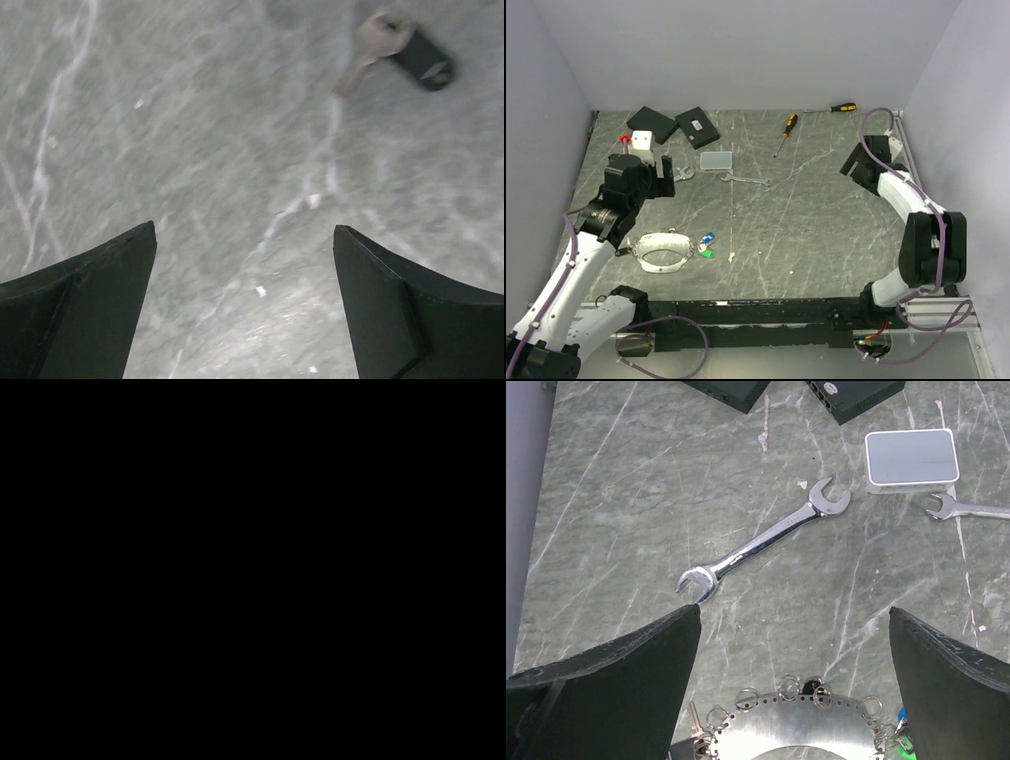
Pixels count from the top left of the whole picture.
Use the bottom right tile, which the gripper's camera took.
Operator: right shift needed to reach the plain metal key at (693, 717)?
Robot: no
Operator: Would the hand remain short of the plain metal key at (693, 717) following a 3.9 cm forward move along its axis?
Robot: no
